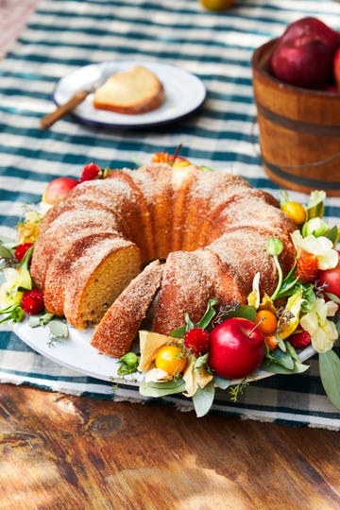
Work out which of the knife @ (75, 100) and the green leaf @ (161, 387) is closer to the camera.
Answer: the green leaf
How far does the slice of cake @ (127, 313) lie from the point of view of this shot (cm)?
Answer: 94.4 centimetres
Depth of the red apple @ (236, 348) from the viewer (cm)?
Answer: 89.8 centimetres
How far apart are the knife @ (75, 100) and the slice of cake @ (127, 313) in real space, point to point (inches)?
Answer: 20.6 inches
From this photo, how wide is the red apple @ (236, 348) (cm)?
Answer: 5.1 centimetres
